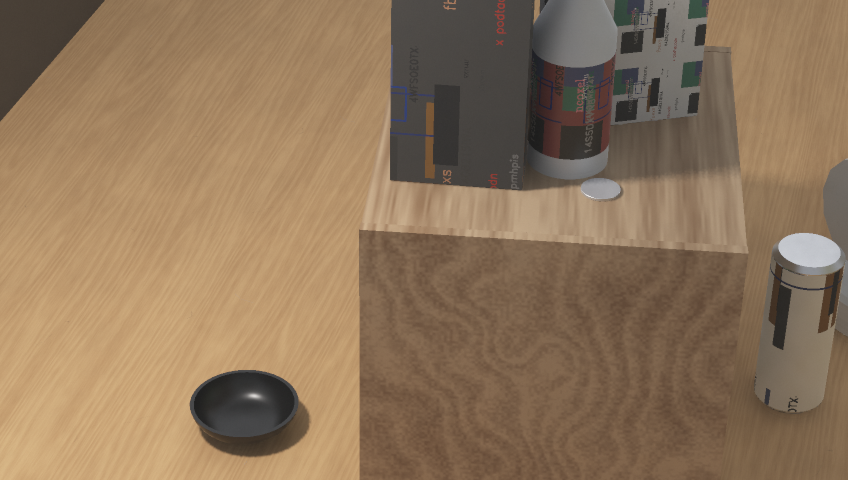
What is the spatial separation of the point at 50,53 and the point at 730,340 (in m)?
0.912

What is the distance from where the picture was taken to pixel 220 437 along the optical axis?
4.791 ft

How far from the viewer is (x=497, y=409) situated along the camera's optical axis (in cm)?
132.6

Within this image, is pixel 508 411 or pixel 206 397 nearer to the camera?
pixel 508 411

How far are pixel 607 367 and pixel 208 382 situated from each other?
350 millimetres

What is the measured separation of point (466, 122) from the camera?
1276 mm

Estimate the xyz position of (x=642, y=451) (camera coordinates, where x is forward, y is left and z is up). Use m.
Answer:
(1.335, -0.145, -0.140)

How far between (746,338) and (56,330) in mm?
547

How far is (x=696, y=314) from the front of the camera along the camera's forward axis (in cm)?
127.0

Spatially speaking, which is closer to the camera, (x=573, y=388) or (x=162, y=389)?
(x=573, y=388)

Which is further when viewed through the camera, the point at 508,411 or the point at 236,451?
the point at 236,451

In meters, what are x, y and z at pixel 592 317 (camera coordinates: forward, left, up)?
(1.279, -0.107, -0.049)

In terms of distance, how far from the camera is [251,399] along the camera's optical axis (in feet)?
4.981

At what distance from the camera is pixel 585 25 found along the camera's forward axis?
1.257 meters

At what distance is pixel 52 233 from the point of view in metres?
1.712

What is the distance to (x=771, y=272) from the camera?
1.474 m

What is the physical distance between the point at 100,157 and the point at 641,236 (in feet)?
2.322
